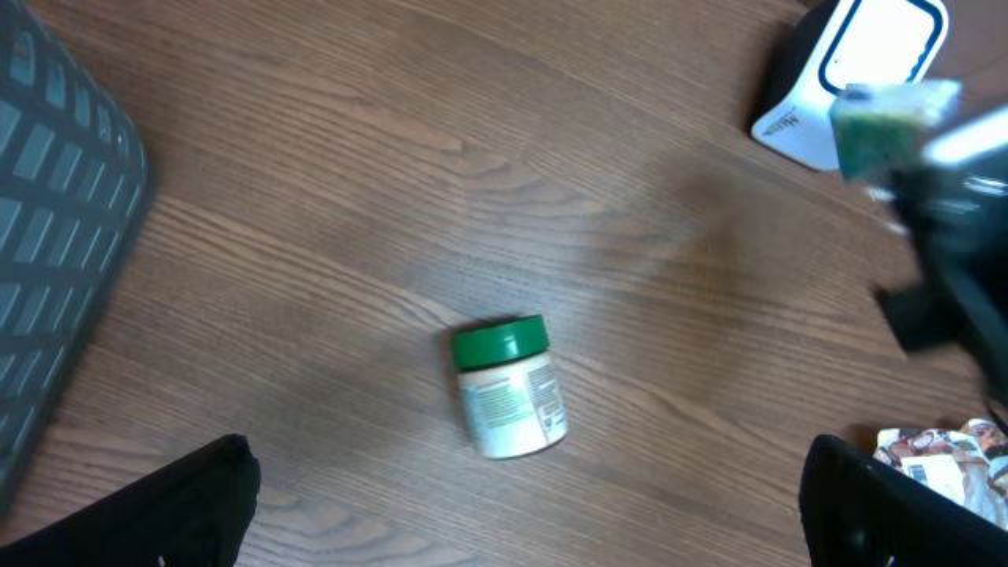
Query: If the white barcode scanner were packed so it is in the same image column as the green lid, would that mean pushing it right?
a. yes
b. no
Result: b
Query: Which way should the white barcode scanner slide to reach the nearer side edge of the photo, left or right?
a. left
b. right
Result: b
Query: Ranking the objects by how close they appear to the image's bottom edge, closest first, does the white barcode scanner rank above the green lid?
a. no
b. yes
Result: a
